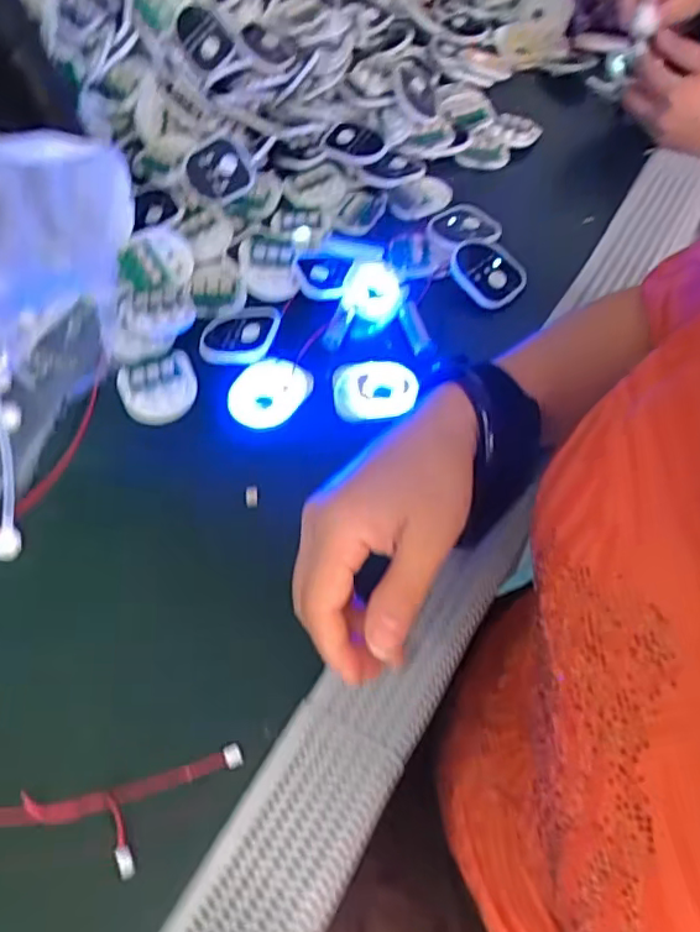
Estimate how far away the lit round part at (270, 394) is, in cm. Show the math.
Edges: (227, 394), (310, 393)
Actual span ~ 5.6 cm
Span in the image = sqrt((310 - 227)**2 + (394 - 393)**2) = 83 px
Focal length ~ 690 px
Distance from the camera = focal length * actual span / span in the image = 690 * 5.6 / 83 = 46.6 cm
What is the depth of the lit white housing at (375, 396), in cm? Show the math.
Edges: (332, 389), (419, 389)
Actual span ~ 5.9 cm
Span in the image = 419 - 332 = 87 px
Distance from the camera = focal length * actual span / span in the image = 690 * 5.9 / 87 = 46.8 cm
